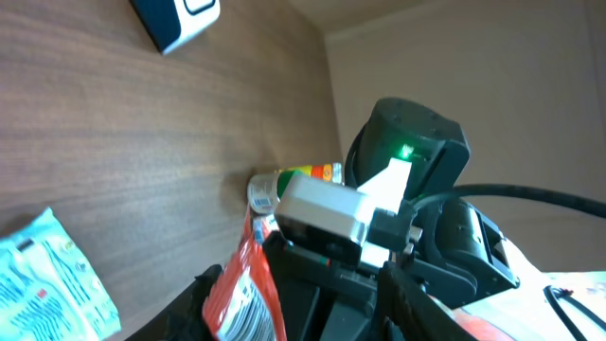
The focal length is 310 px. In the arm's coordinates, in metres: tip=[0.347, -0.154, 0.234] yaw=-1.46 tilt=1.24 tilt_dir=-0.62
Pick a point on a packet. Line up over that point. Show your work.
Packet: at (58, 307)
Where the gripper would land: (300, 280)
Error right in the image ~ 0.045 m, after correcting for the viewing angle (in raw pixels, the point is left of the landing spot)
Error up in the image ~ -0.022 m
Image right, in the arm's axes = (cos(yaw), sin(yaw)) = (cos(-1.46), sin(-1.46)) = (0.111, -0.994)
Image up, in the arm's axes = (-sin(yaw), cos(yaw)) = (0.994, 0.111)
Move = error right * image right + error up * image up = 0.045 * (0.111, -0.994) + (-0.022) * (0.994, 0.111) = (-0.017, -0.047) m
Target = tip + move = (0.347, -0.154) + (-0.017, -0.047) = (0.330, -0.201) m
Length of the move = sqrt((-0.017)**2 + (-0.047)**2) = 0.050 m
Lined up before moving (within 0.02 m)? 0.050 >= 0.02, so no
